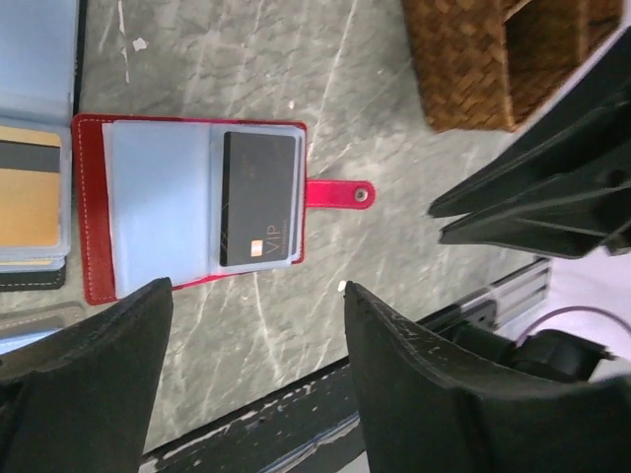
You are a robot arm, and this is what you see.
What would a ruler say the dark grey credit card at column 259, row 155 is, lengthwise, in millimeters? 85 mm
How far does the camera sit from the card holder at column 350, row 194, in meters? 0.340 m
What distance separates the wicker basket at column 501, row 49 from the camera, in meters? 0.313 m
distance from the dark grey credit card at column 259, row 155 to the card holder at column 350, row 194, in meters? 0.096 m
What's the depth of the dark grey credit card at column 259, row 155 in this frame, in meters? 0.276 m
